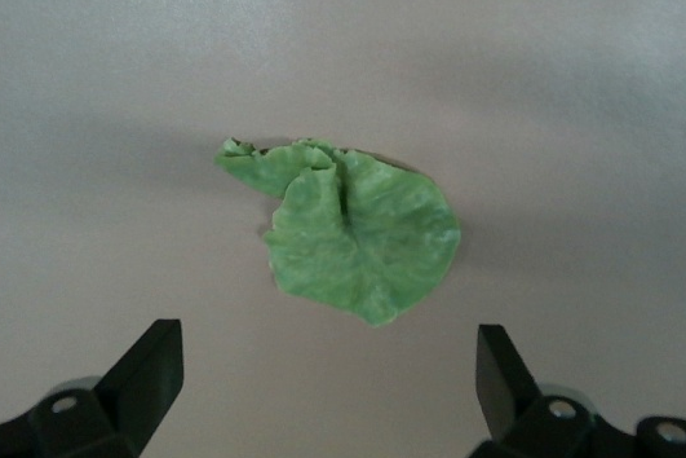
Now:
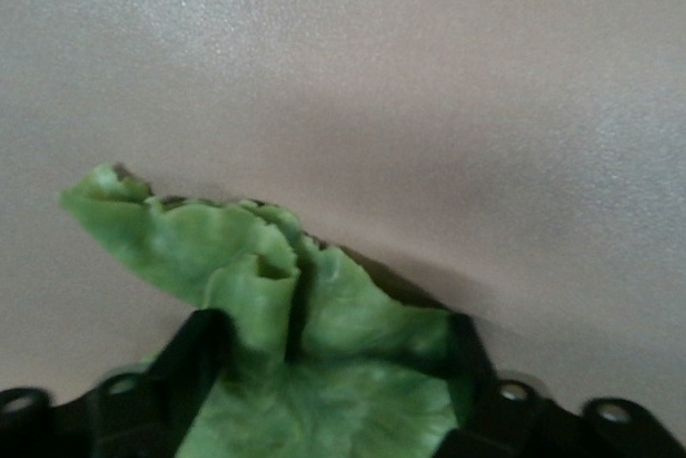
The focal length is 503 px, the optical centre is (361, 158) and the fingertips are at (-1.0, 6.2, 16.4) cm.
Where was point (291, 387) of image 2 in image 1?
[347, 228]
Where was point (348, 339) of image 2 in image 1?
[371, 195]
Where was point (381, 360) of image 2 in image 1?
[393, 202]
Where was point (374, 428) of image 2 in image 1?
[394, 241]
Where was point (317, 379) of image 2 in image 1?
[359, 221]
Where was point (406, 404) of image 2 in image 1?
[408, 225]
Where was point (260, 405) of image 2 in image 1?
[333, 236]
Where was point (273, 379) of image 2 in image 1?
[336, 221]
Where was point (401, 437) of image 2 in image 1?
[409, 242]
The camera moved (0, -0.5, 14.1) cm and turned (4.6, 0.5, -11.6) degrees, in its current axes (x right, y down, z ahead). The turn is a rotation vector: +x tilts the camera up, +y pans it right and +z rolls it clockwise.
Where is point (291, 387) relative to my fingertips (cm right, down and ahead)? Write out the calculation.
In image 1: (347, 228)
Lens distortion: small
Corrected for the turn = (347, 228) rotated by (-4.6, -0.5, 11.6) degrees = (324, 265)
Disparity in y = 265 - 387 = -122 px
Pixels from centre = 265 - 158 = 107 px
Depth = (focal length * move down - pixels from centre * move ahead) / disparity = (503 * (-0.5) - 107 * 14.1) / (-122) = (-251.5 - 1508.7) / (-122) = -1760.2 / (-122) = 14.4 cm
Right of the camera = (x - centre x) * depth / focal length = (291 - 361) * 14.4 / 503 = -2.0 cm
Down from the camera = (y - centre y) * depth / focal length = (387 - 158) * 14.4 / 503 = 6.6 cm
Offset = (right, down, depth) - fingertips = (-2.0, 6.6, 14.4) - (-1.0, 6.2, 16.4) = (-1.0, 0.4, -2.0) cm
Is that point where the fingertips would close? yes
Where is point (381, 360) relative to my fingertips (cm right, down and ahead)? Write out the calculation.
In image 1: (393, 202)
Lens distortion: small
Corrected for the turn = (393, 202) rotated by (-4.6, -0.5, 11.6) degrees = (375, 248)
Disparity in y = 248 - 360 = -112 px
Pixels from centre = 248 - 158 = 90 px
Depth = (focal length * move down - pixels from centre * move ahead) / disparity = (503 * (-0.5) - 90 * 14.1) / (-112) = (-251.5 - 1269) / (-112) = -1520.5 / (-112) = 13.6 cm
Right of the camera = (x - centre x) * depth / focal length = (381 - 361) * 13.6 / 503 = 0.5 cm
Down from the camera = (y - centre y) * depth / focal length = (360 - 158) * 13.6 / 503 = 5.5 cm
Offset = (right, down, depth) - fingertips = (0.5, 5.5, 13.6) - (-1.0, 6.2, 16.4) = (1.5, -0.7, -2.8) cm
Is that point where the fingertips would close? maybe
